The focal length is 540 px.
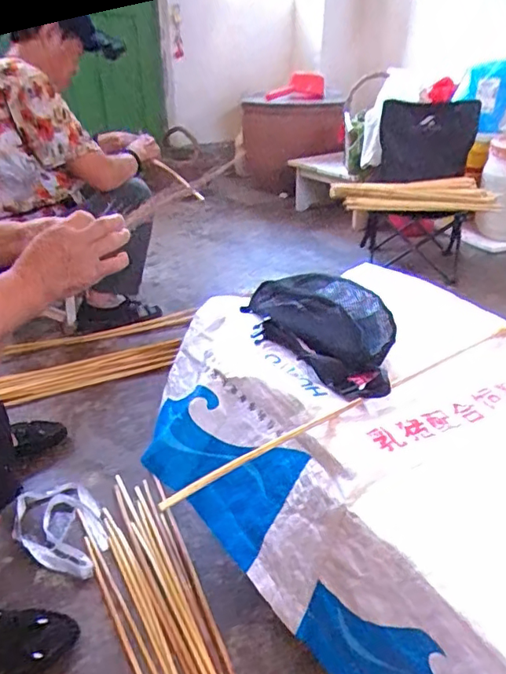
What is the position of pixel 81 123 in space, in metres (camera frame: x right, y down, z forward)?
(-0.369, -0.458, 1.157)

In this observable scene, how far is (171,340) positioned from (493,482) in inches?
37.55

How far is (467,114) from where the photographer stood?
5.264 ft

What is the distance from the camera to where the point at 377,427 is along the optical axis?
0.674 meters

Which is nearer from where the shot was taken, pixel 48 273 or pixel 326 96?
pixel 48 273

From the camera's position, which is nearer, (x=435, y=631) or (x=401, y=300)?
(x=435, y=631)

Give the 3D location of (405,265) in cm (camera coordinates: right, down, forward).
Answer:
(47.2, -22.3, 167.1)

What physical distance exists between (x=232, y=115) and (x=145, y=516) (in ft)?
6.212

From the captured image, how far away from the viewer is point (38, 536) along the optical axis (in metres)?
0.894

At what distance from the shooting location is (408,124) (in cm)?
159.8

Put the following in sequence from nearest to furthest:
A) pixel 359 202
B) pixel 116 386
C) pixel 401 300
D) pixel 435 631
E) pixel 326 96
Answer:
pixel 435 631 → pixel 401 300 → pixel 116 386 → pixel 359 202 → pixel 326 96

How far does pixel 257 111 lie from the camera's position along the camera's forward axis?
1986 mm

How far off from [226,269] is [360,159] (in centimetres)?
56.9

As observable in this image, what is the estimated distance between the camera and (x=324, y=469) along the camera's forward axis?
65.0cm

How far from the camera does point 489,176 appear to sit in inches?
67.87

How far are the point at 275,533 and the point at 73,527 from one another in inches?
16.55

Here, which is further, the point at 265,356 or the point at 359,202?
the point at 359,202

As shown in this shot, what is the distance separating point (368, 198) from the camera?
157.5 centimetres

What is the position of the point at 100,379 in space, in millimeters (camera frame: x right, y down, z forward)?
(-374, 103, 1318)

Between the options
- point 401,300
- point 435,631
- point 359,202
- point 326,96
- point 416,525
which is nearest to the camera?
point 435,631

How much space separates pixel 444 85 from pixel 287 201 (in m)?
0.693

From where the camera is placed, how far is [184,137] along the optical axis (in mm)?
2109

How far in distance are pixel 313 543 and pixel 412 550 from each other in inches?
5.25
